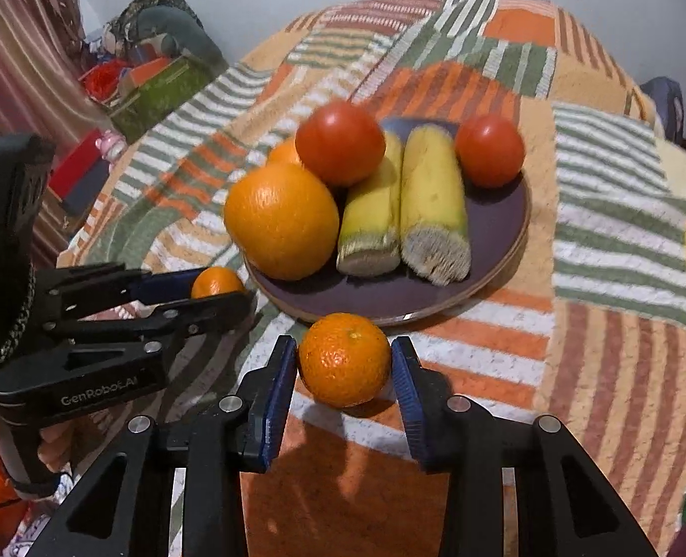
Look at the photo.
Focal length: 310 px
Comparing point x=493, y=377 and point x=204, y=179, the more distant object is point x=204, y=179.
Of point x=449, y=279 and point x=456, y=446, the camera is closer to point x=456, y=446.
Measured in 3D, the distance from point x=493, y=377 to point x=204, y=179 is 32.1 cm.
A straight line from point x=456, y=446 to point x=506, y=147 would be 15.7 cm long.
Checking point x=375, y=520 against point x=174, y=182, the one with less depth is point x=375, y=520.
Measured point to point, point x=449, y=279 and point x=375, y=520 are 11.7 cm apart.
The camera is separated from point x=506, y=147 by 14.8 cm.
